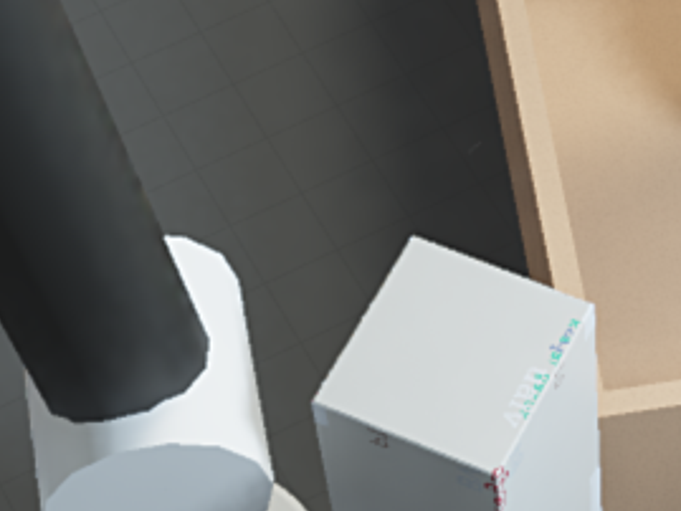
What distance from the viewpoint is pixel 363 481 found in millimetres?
1009

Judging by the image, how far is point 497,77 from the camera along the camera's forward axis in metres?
1.262

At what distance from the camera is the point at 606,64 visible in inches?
51.21

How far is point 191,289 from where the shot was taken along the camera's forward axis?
1014 millimetres

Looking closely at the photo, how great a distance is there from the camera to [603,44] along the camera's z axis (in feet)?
4.289

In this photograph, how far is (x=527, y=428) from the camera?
3.183ft

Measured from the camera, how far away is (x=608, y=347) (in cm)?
121.6

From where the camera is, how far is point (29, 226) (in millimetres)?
882
